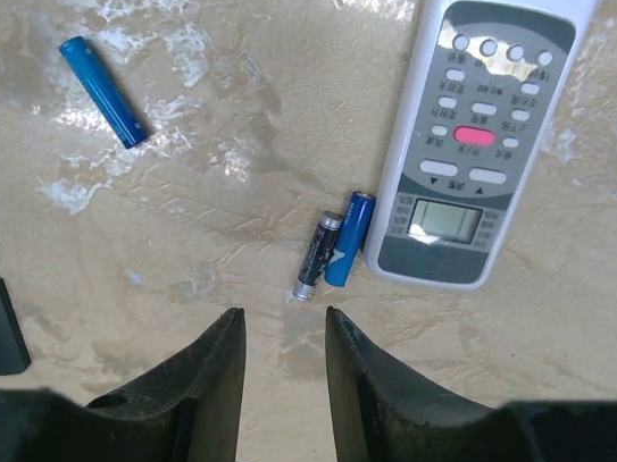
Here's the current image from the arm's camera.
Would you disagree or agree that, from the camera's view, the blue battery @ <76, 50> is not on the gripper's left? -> disagree
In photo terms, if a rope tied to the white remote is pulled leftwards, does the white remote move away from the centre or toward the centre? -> toward the centre
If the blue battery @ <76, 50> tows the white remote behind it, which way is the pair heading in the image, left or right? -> left
